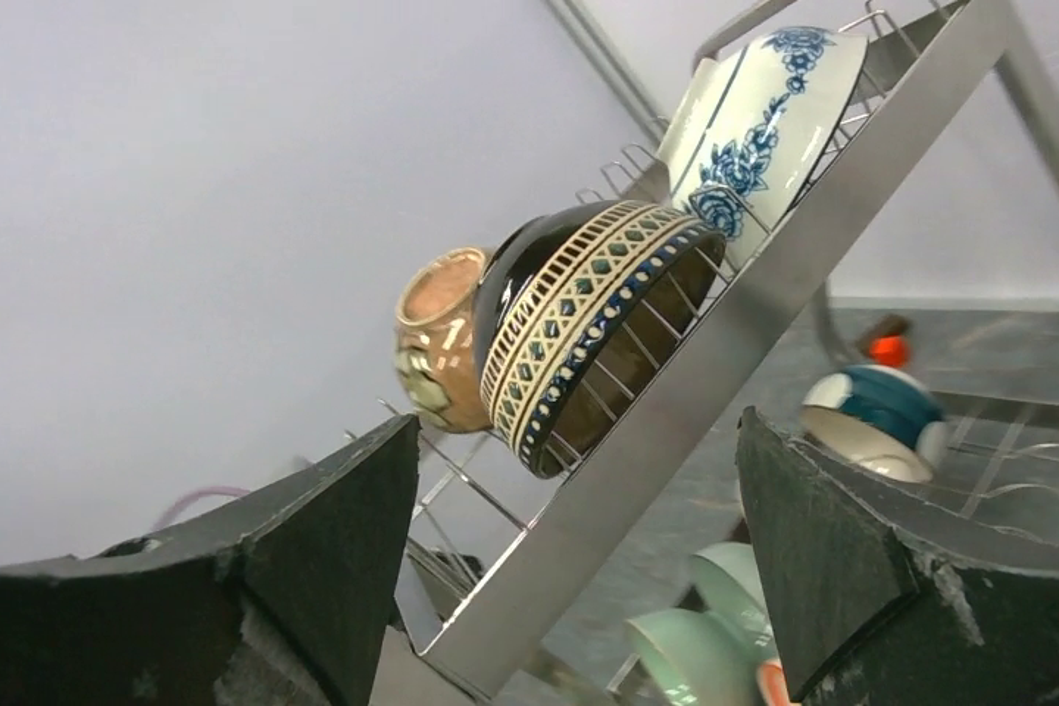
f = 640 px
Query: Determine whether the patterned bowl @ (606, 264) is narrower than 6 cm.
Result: no
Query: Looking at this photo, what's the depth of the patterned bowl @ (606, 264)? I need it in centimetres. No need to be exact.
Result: 19
